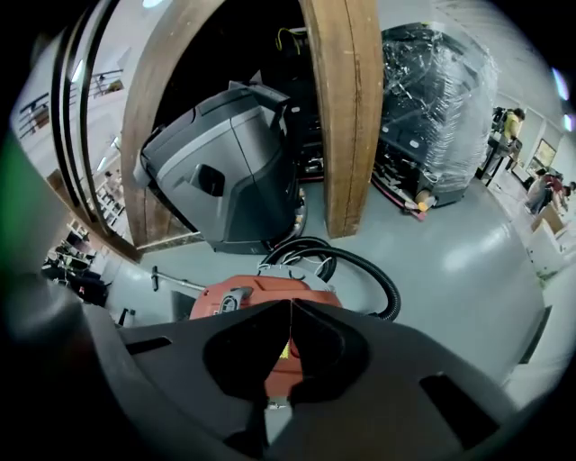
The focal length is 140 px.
> please estimate depth for pixel x=362, y=233
79.6 centimetres
> how far pixel x=391, y=158 from the big grey machine at x=229, y=170
109.2 centimetres
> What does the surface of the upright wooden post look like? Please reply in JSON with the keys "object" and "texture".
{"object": "upright wooden post", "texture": "visible wood grain"}
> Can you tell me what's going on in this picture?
A fisheye view over a dark gripper shows a workshop-like space with a tilted grey machine among wooden beams, a plastic-wrapped item, a reddish-orange object and a hose on a shiny floor, and people in the background.
> How far does the camera sit from the big grey machine at x=229, y=170?
38.9 centimetres
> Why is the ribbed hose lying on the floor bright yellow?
The ribbed hose on the floor is actually black, not yellow.
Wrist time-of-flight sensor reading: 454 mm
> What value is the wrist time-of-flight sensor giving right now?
The wrist time-of-flight sensor reads 454 mm.
> Tell me: pixel x=212, y=262 or pixel x=222, y=144, which is nearer the camera?
pixel x=222, y=144
